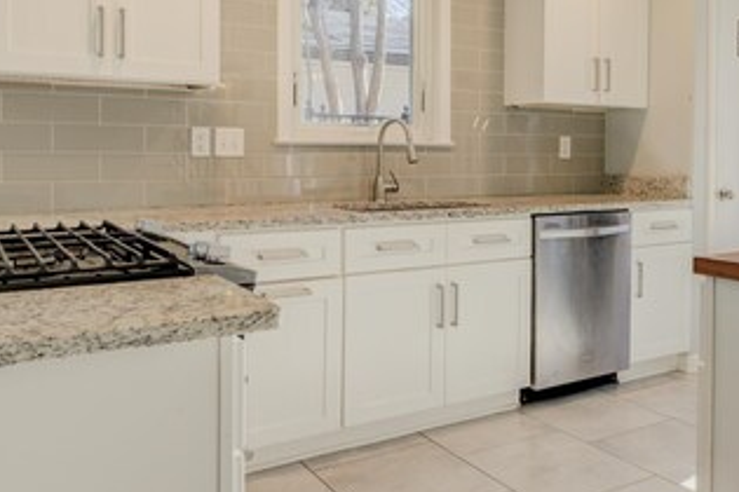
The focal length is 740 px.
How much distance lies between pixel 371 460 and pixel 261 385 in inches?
20.7

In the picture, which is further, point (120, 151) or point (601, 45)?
point (601, 45)

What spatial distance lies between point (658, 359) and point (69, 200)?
290 centimetres

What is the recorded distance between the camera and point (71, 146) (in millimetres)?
2936

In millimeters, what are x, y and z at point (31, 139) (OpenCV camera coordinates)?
(-1233, -408, 2876)

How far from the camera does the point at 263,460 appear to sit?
289cm

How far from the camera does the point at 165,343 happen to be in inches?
42.3

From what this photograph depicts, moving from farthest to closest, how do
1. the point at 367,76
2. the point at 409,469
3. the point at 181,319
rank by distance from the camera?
the point at 367,76, the point at 409,469, the point at 181,319

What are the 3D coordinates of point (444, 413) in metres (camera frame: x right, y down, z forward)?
(0.33, 0.70, 3.26)

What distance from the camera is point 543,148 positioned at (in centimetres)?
411

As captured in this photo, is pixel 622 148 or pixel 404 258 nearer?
pixel 404 258

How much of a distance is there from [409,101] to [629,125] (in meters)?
1.37

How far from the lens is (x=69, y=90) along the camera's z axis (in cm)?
291

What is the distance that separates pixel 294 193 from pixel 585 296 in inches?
56.7

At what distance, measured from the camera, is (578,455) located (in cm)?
290

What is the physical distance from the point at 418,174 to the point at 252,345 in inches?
53.3

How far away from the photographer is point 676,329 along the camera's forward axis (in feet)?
12.6

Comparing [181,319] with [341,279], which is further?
[341,279]

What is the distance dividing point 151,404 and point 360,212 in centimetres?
193

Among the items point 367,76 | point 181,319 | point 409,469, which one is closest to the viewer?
point 181,319

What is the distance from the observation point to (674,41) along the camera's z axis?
379 cm

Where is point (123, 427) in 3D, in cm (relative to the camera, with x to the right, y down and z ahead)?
(-33, 25, 112)

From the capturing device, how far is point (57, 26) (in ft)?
8.53
